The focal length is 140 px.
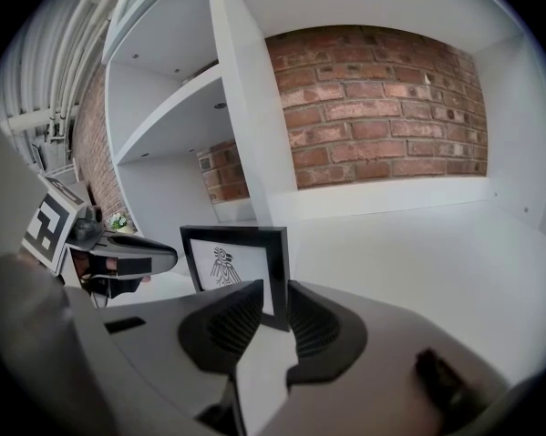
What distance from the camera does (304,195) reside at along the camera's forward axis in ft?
1.108

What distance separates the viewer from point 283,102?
1.051 ft

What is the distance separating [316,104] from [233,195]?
395 mm

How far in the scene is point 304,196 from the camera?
339 millimetres

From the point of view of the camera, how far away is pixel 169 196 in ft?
0.910

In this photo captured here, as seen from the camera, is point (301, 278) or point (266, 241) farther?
point (301, 278)

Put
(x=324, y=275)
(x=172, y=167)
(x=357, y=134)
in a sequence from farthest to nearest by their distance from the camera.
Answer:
1. (x=357, y=134)
2. (x=172, y=167)
3. (x=324, y=275)

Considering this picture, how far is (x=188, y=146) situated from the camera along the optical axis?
253mm

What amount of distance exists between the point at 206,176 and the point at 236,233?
442 millimetres

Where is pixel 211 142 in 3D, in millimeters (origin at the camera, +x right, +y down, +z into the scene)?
(-148, -182, 290)

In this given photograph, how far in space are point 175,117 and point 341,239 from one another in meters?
0.322

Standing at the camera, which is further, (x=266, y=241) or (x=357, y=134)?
(x=357, y=134)

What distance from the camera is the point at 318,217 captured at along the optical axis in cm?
35.3

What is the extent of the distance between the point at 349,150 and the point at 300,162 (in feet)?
0.483

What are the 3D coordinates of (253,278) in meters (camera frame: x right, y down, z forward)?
(-0.019, 0.061, 0.133)

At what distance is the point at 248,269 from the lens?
133 mm

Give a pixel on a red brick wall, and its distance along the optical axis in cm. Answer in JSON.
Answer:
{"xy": [380, 109], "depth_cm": 26.1}

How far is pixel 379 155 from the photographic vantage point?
0.316 m
